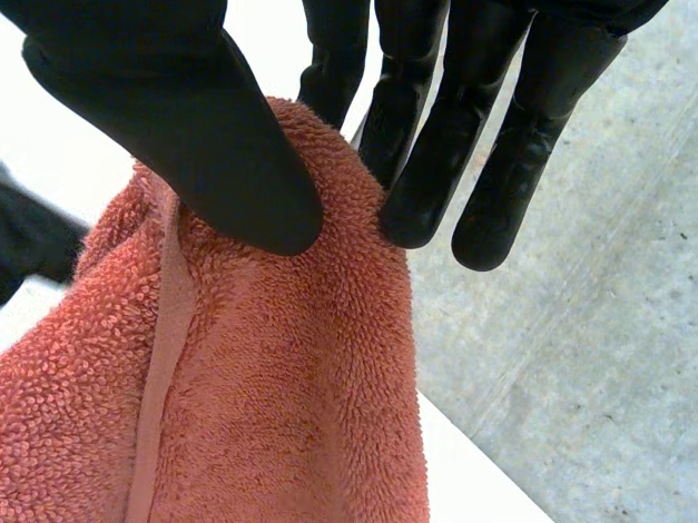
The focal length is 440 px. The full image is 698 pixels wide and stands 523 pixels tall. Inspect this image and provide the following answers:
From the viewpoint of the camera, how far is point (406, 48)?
135 mm

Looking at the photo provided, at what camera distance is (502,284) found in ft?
2.39

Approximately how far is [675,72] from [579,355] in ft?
1.40

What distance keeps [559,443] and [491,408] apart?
108mm

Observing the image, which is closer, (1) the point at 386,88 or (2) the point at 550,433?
(1) the point at 386,88

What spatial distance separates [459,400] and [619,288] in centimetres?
30.4

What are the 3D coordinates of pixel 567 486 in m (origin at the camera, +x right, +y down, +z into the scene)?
(0.308, 0.319, 0.619)

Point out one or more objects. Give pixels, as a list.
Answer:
- gathered cloth [271,373]

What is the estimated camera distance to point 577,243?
665 millimetres

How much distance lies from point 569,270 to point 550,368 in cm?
15.1

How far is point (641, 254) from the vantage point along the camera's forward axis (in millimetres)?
609

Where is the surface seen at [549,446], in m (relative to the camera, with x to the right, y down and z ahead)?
(0.294, 0.272, 0.642)

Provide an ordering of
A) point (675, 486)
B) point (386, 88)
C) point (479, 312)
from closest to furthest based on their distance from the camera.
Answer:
point (386, 88)
point (675, 486)
point (479, 312)

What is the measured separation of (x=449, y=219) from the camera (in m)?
0.81

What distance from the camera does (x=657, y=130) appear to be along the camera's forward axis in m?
0.62

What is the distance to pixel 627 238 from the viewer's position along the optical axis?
624 millimetres

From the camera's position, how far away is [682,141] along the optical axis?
600 mm

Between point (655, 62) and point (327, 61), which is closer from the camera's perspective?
point (327, 61)
